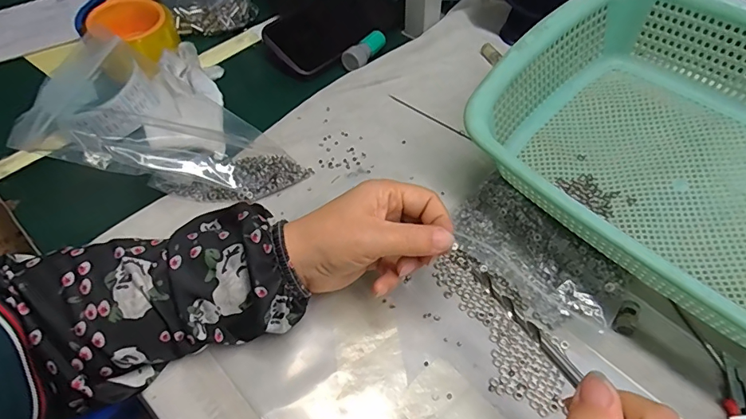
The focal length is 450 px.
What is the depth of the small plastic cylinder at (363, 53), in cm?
50.5
